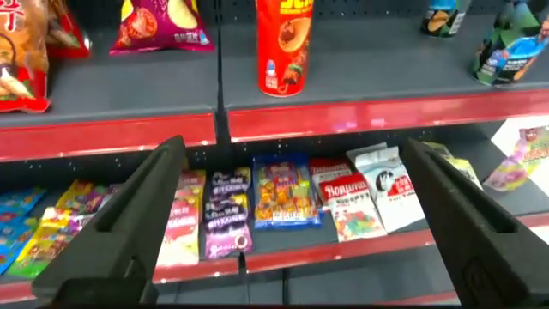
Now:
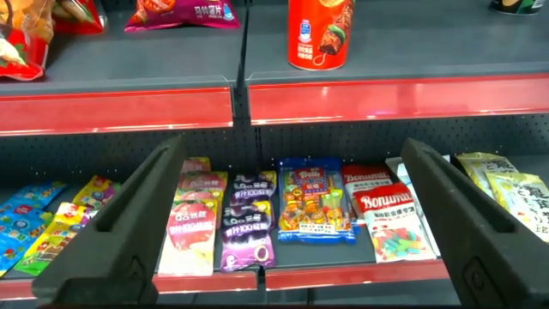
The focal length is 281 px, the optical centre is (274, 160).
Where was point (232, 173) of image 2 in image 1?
[210, 170]
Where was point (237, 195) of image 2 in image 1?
[215, 190]
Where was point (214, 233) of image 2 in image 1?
[197, 227]
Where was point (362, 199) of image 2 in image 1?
[326, 188]
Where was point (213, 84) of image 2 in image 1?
[198, 111]
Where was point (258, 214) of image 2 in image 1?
[236, 206]
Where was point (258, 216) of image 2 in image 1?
[236, 209]
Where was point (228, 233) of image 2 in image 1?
[210, 226]
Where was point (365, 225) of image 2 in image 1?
[329, 210]
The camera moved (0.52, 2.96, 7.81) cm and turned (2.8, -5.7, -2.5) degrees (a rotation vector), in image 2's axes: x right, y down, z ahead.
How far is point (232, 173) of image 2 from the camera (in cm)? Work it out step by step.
In image 1: (210, 170)
Lens distortion: small
Without the rotation = (210, 170) rotated by (-2.8, 5.7, 2.5) degrees = (238, 181)
Shift in y = 181 - 173 = 8 px, too small to triangulate
Estimated depth ≈ 75.3 cm
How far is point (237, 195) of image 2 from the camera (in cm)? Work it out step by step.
In image 1: (215, 190)
Lens distortion: small
Without the rotation = (215, 190) rotated by (-2.8, 5.7, 2.5) degrees = (242, 201)
Shift in y = 201 - 195 = 6 px, too small to triangulate
Estimated depth ≈ 68.1 cm
